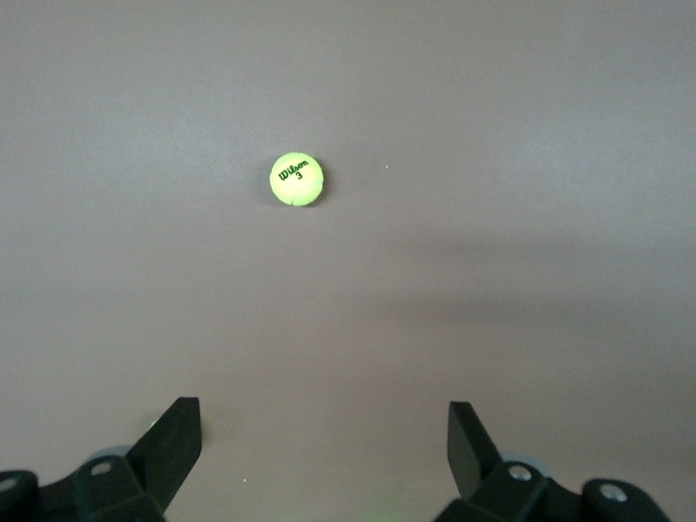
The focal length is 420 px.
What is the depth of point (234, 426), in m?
0.648
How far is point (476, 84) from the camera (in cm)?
56.5
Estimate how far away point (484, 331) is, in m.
0.626
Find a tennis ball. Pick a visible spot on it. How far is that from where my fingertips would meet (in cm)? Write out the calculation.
Where the fingertips would meet: pixel (324, 425), depth ≈ 16.4 cm
Tennis ball: pixel (296, 173), depth ≈ 52.3 cm
Forward = object depth − fingertip depth = 52.3 − 16.4 = 35.9 cm
Right of the fingertips ≈ -5.8 cm
Down from the fingertips ≈ -17.7 cm
Straight-line distance = √(forward² + right² + down²) = √(35.9² + (-5.8)² + (-17.7)²) = 40.4 cm
